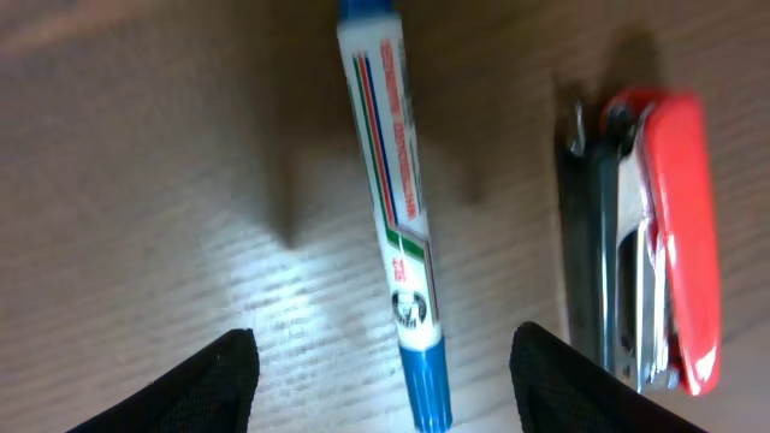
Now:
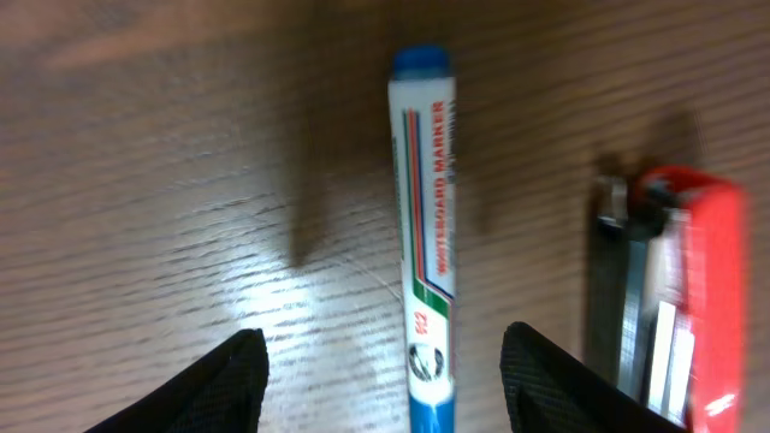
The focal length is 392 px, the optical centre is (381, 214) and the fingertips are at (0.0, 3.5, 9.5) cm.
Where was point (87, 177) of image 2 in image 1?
[59, 161]
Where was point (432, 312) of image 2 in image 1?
[408, 258]
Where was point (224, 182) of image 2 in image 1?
[196, 156]
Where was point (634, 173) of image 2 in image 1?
[597, 101]
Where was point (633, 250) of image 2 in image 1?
[599, 175]
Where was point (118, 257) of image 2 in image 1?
[103, 238]
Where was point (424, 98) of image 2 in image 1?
[371, 38]
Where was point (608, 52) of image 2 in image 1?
out of view
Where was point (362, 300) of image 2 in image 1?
[345, 257]
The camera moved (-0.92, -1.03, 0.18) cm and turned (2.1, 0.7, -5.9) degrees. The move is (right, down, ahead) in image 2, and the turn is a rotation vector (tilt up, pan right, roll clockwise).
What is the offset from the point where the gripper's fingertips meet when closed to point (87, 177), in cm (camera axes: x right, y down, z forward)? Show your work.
Match in image 1: (59, 161)
Lens distortion: small
Corrected for the turn = (59, 161) rotated by (-2.1, -0.7, 5.9) degrees = (59, 142)
Parallax in y = 142 − 177 = -35 px
Pixels from centre = 142 − 214 = -72 px
Depth = (focal length × move down − pixels from centre × move ahead) / parallax = (392 × (-1.03) − (-72) × 0.18) / (-35) = (-403.76 − (-12.96)) / (-35) = -390.8 / (-35) = 11.2 cm
Right of the camera = (x − centre x) × depth / focal length = (87 − 381) × 11.2 / 392 = -8.4 cm
Down from the camera = (y − centre y) × depth / focal length = (177 − 214) × 11.2 / 392 = -1.1 cm
Offset = (right, down, depth) − fingertips = (-8.4, -1.1, 11.2) − (0.0, 3.5, 9.5) = (-8.4, -4.6, 1.7) cm
Between the fingers? no
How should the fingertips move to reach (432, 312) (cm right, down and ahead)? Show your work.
Match in image 1: (408, 258)
Lens distortion: small
Corrected for the turn = (408, 258) rotated by (-2.1, -0.7, 5.9) degrees = (398, 275)
Parallax in y = 275 − 312 = -37 px
Pixels from centre = 275 − 214 = 61 px
Depth = (focal length × move down − pixels from centre × move ahead) / parallax = (392 × (-1.03) − 61 × 0.18) / (-37) = (-403.76 − 10.98) / (-37) = -414.74 / (-37) = 11.2 cm
Right of the camera = (x − centre x) × depth / focal length = (432 − 381) × 11.2 / 392 = 1.5 cm
Down from the camera = (y − centre y) × depth / focal length = (312 − 214) × 11.2 / 392 = 2.8 cm
Offset = (right, down, depth) − fingertips = (1.5, 2.8, 11.2) − (0.0, 3.5, 9.5) = (1.5, -0.7, 1.7) cm
Between the fingers? no
